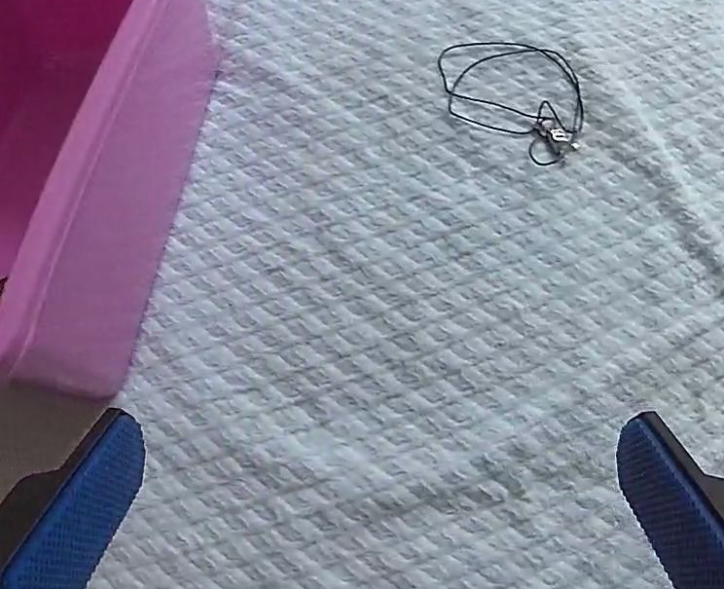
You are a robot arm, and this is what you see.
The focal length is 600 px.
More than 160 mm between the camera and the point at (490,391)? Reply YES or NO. YES
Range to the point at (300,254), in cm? 42.5 cm
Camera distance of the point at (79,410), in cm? 39.1 cm
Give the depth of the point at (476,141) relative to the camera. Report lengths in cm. 44.8 cm
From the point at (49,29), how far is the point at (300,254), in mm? 330 mm
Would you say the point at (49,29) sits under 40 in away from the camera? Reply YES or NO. YES
